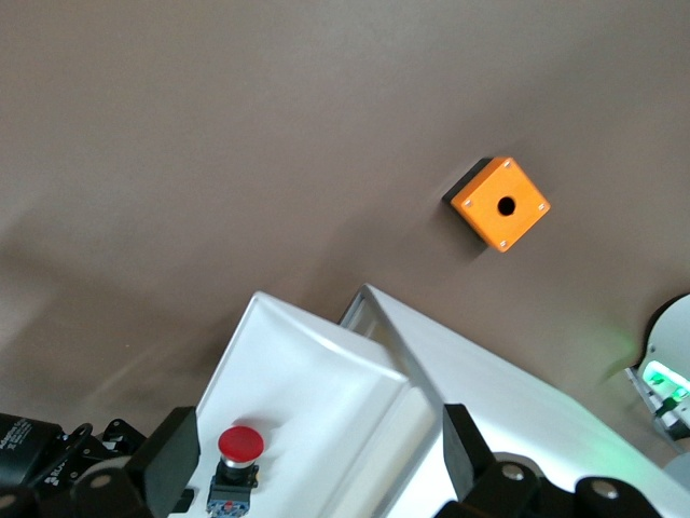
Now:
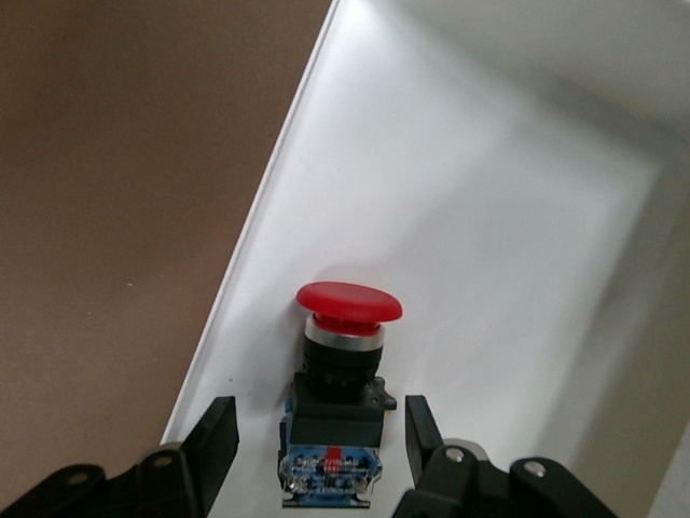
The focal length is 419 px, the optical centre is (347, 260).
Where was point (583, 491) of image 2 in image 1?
on the gripper
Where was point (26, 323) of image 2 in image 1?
[63, 361]
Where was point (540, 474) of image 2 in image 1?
on the gripper
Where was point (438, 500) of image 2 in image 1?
on the gripper
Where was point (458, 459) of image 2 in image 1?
on the gripper
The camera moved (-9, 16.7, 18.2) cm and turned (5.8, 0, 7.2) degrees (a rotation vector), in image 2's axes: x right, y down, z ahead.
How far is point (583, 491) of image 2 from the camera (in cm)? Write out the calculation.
In image 1: it moves with the camera, so can't triangulate
Estimated depth ≈ 9.5 cm
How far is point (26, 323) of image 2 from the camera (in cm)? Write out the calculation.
In image 1: (63, 361)
Lens distortion: small
With the camera's turn undone = (63, 361) rotated by (-5.8, 0, -7.2) degrees = (71, 444)
Disparity in y = 444 - 323 = 121 px
Pixels from centre = 444 - 260 = 184 px
Depth = (focal length · move down - pixels from centre · move ahead) / disparity = (419 · 16.7 - 184 · 18.2) / 121 = (6997.3 - 3348.8) / 121 = 3648.5 / 121 = 30.2 cm
